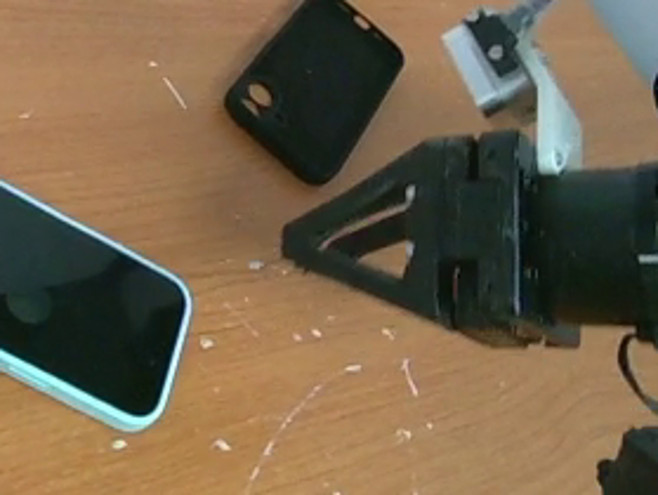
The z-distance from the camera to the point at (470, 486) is 47.4 cm.
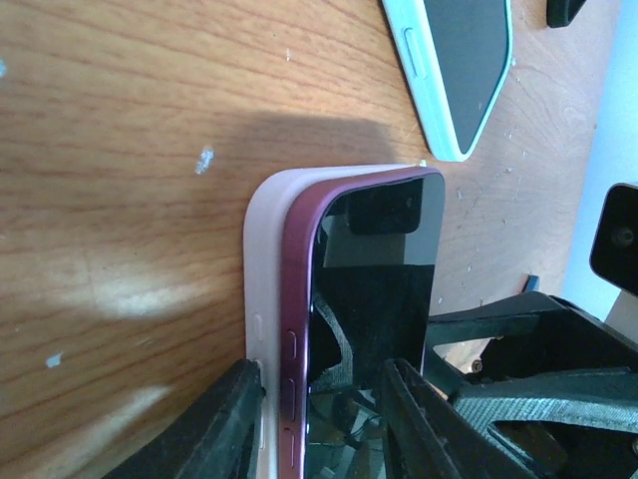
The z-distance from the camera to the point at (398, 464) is 8.1 cm.
